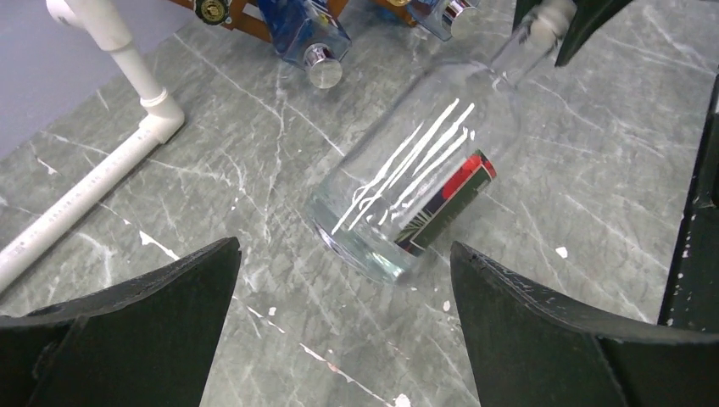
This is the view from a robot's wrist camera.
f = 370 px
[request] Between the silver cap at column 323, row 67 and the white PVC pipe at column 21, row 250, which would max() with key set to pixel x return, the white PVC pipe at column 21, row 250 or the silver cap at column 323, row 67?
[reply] the silver cap
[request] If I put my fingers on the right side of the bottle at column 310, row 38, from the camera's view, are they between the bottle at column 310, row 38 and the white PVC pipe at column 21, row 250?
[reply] no
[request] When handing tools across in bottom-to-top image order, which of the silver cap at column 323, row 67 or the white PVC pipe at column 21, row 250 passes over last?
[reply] the silver cap
